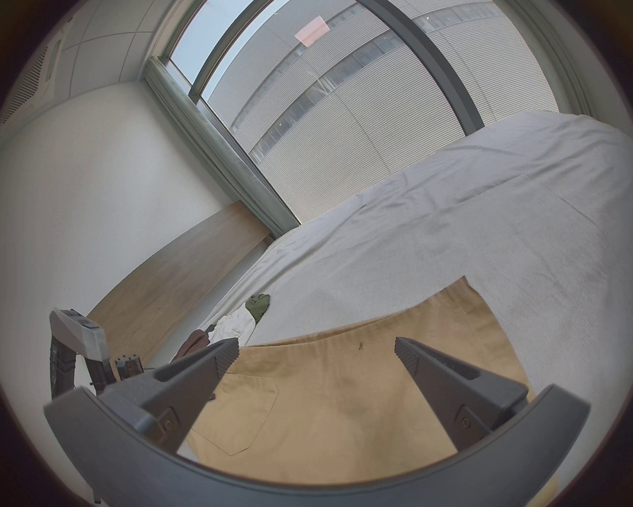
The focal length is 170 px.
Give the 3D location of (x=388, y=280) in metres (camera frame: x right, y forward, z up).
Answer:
(0.115, 0.255, -0.042)

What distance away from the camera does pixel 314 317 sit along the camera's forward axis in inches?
11.90

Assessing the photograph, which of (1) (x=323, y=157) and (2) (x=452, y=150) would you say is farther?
(1) (x=323, y=157)

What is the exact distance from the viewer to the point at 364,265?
33.3 cm

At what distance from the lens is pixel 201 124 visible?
3.230ft

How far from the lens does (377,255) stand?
12.90 inches

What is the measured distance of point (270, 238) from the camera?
1469 millimetres

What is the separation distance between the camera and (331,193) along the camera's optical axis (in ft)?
3.877

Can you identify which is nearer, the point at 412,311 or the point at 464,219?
the point at 412,311

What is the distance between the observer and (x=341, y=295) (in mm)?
303

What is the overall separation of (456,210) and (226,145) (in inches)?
57.47

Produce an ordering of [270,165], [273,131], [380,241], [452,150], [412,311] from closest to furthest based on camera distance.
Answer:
[412,311], [380,241], [452,150], [273,131], [270,165]

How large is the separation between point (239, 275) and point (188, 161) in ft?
3.551

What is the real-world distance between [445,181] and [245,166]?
4.195 feet

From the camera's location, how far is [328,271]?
405 mm

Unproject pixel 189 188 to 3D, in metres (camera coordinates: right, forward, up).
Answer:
(-0.987, 1.100, 0.512)

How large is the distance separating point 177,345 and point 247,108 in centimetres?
167.2

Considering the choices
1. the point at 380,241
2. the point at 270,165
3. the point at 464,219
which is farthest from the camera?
the point at 270,165

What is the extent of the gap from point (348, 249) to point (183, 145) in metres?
1.729

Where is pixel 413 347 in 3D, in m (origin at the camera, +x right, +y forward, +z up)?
(0.048, 0.071, -0.046)

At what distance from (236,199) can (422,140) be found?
1.423m

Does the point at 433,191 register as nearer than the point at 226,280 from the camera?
Yes

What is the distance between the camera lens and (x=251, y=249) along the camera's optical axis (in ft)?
4.110
